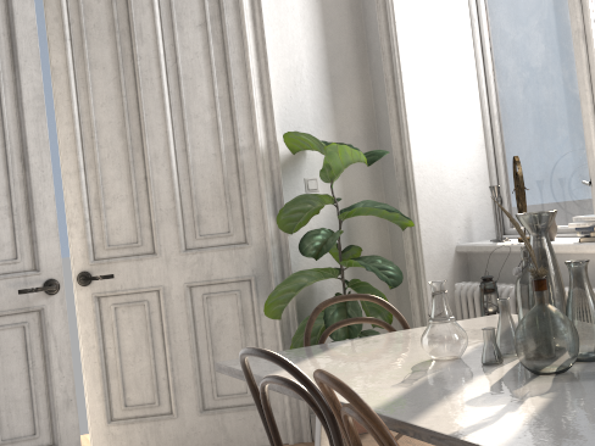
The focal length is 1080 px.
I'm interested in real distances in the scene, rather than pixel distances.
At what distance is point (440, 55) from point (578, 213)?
1158 mm

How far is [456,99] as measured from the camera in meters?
5.77

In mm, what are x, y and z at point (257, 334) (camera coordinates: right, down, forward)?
(-210, 589, 5775)

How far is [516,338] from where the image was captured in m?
2.66

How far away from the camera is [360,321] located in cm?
381

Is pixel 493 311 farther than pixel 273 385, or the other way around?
pixel 493 311

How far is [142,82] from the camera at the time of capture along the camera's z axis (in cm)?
574

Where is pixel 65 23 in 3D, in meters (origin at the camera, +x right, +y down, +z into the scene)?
(-1.24, -1.07, 5.74)

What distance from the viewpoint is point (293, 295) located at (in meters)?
5.53

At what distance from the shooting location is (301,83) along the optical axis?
5.84m

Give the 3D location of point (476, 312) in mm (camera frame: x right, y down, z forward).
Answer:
(890, 444, 5413)

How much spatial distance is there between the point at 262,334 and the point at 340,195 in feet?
2.83

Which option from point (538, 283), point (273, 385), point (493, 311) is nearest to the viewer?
point (538, 283)

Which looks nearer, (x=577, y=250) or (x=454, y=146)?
(x=577, y=250)

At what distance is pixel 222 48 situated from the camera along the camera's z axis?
575 cm

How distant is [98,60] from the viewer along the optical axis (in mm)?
5767

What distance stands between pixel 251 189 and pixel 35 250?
116 cm

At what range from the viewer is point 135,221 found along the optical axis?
577 cm

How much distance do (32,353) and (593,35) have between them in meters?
3.07

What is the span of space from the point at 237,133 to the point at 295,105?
1.18 ft

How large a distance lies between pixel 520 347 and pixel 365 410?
697mm

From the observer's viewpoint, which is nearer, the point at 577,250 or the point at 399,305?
the point at 577,250

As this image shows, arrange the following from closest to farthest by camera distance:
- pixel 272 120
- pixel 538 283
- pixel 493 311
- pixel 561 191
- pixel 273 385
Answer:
pixel 538 283 < pixel 273 385 < pixel 493 311 < pixel 561 191 < pixel 272 120
